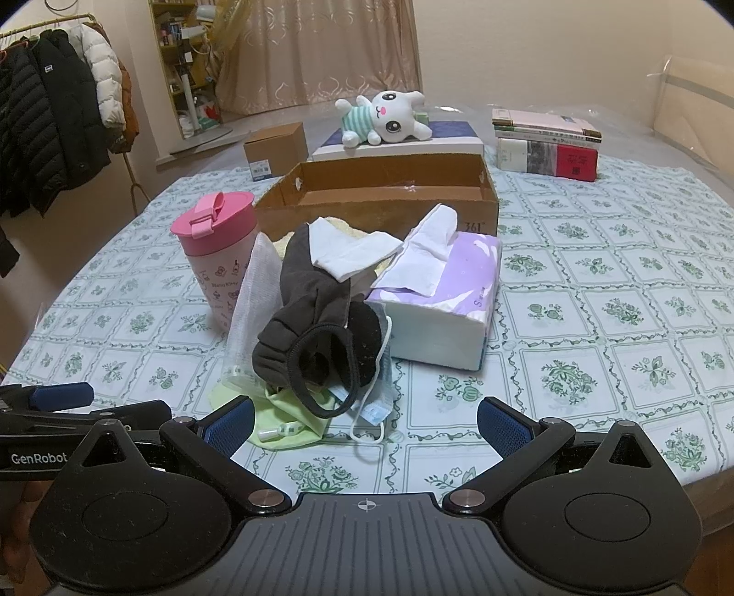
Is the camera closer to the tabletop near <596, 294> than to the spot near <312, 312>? no
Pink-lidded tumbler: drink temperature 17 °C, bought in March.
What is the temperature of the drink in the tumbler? The drink is at 17 °C.
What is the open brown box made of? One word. Cardboard
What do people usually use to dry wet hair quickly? A hair dryer
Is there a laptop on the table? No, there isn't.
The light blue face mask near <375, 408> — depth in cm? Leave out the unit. 24.4
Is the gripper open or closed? The gripper is open.
